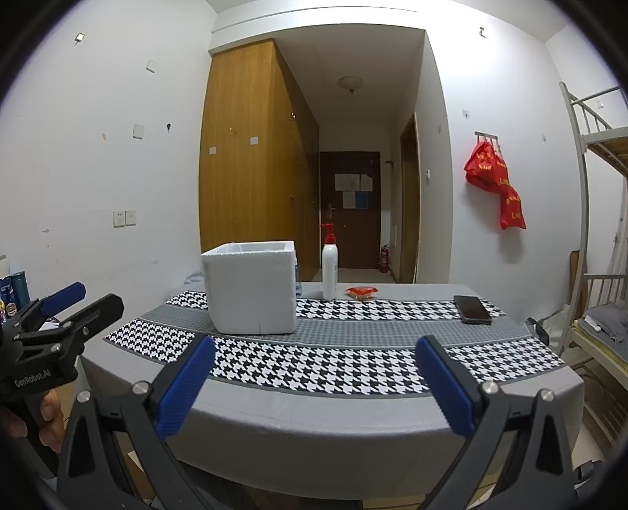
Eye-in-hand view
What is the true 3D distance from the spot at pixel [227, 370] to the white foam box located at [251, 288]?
approx. 16 centimetres
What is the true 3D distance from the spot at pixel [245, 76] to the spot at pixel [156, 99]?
approx. 77 centimetres
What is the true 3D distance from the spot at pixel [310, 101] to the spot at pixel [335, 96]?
approx. 38 centimetres
